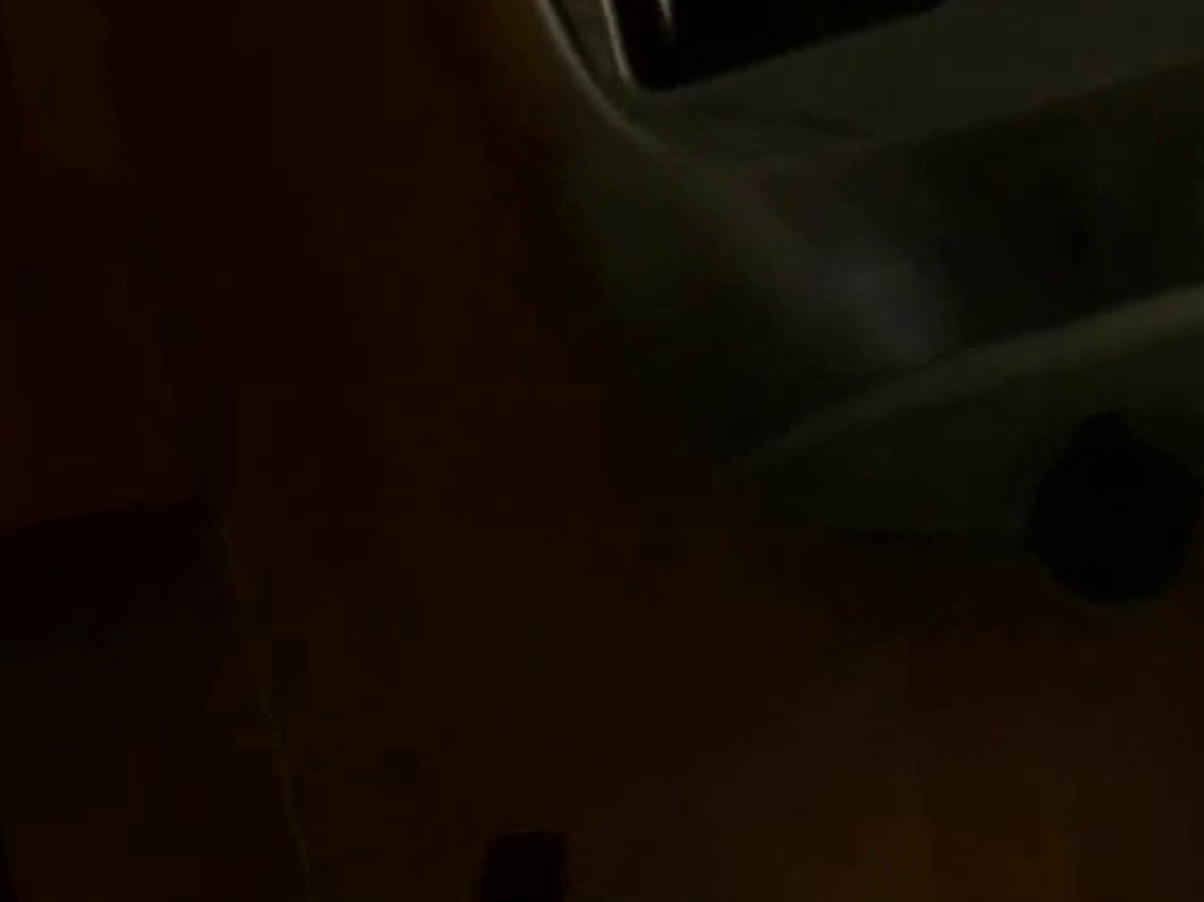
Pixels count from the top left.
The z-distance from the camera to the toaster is 187mm.
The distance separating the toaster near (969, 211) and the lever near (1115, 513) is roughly 48mm.
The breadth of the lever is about 21mm.
